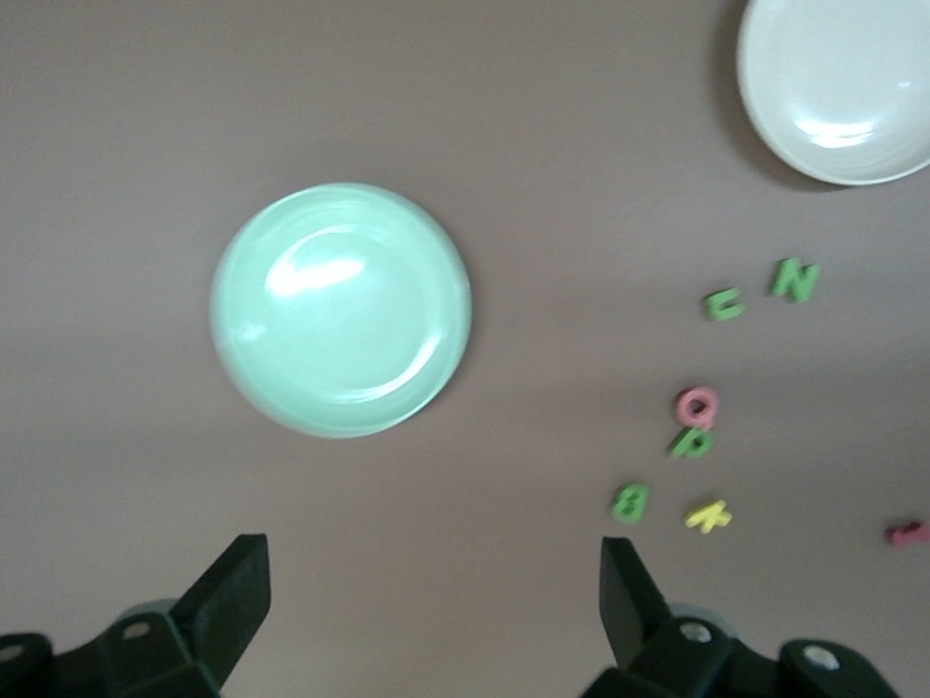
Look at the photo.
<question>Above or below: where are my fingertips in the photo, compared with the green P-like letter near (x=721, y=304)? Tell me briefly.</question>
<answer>The fingertips appear below the green P-like letter near (x=721, y=304) in the photo.</answer>
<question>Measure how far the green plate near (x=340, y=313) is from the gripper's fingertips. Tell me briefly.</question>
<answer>Distance from the fingertips to the green plate: 33.5 cm.</answer>
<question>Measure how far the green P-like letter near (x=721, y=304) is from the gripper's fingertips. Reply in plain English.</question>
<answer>Distance from the fingertips to the green P-like letter near (x=721, y=304): 39.6 cm.</answer>
